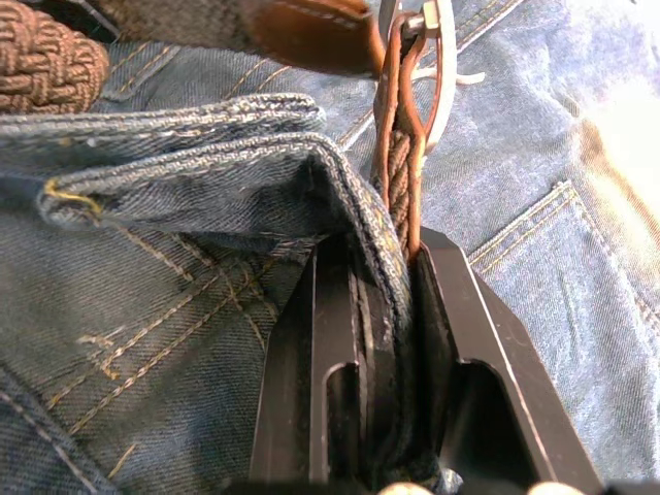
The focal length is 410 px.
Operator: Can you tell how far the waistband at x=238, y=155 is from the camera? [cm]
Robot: It's roughly 6.7 cm from the lens.
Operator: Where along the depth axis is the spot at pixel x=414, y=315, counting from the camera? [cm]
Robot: Looks like 6.8 cm.
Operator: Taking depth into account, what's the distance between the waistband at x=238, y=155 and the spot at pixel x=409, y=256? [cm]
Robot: ~3.4 cm
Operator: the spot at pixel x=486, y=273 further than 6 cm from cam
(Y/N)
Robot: Y
